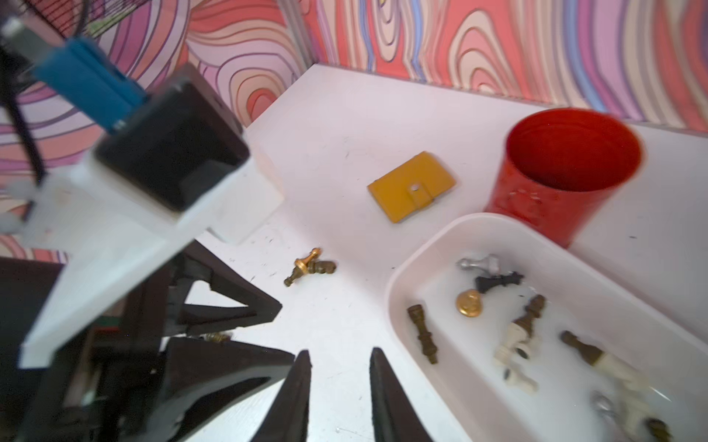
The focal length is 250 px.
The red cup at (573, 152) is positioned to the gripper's right.
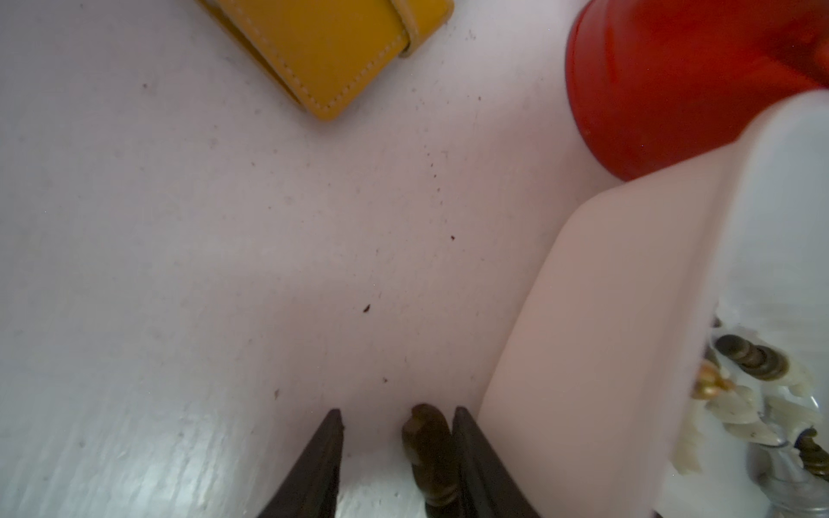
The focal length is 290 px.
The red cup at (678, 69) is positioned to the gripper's right.
